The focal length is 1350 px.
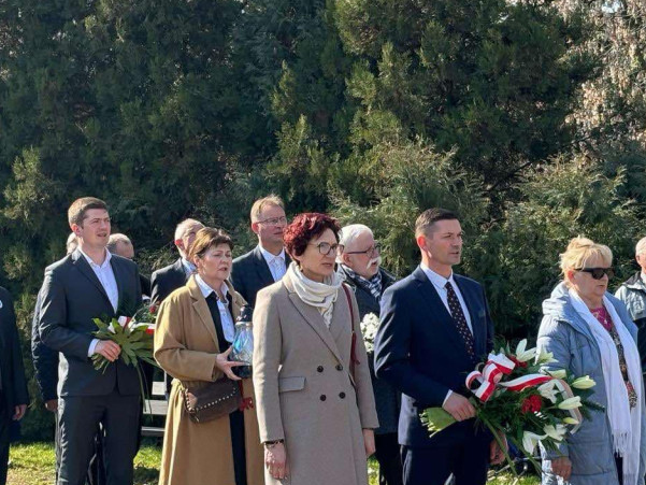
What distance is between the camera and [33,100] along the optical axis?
54.0 feet

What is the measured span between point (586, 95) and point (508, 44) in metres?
2.63

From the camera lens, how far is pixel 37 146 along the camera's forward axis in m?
16.2

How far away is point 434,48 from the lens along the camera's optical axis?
577 inches

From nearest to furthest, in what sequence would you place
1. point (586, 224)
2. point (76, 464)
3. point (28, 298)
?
point (76, 464) → point (586, 224) → point (28, 298)

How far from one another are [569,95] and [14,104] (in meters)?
6.64

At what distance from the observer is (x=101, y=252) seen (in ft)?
30.0

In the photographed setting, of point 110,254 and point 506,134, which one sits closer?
point 110,254

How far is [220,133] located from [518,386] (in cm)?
1002

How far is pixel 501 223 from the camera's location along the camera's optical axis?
45.0 ft

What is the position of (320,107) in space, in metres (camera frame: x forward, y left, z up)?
(15.36, 0.03, 1.53)

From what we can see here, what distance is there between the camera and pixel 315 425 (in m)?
6.69

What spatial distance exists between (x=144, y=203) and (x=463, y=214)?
14.6ft

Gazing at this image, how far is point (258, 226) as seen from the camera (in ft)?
30.2

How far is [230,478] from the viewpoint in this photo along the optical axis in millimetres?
8049

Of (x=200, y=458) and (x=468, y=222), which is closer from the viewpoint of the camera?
(x=200, y=458)

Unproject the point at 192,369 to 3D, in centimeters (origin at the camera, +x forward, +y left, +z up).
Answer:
(783, 76, -74)

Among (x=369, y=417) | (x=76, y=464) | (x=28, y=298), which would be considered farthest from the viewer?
(x=28, y=298)

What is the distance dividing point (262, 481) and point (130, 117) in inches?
339

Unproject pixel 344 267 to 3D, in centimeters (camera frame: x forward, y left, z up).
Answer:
(905, -14, -17)

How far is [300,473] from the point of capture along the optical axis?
664 centimetres

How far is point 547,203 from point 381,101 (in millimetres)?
2527
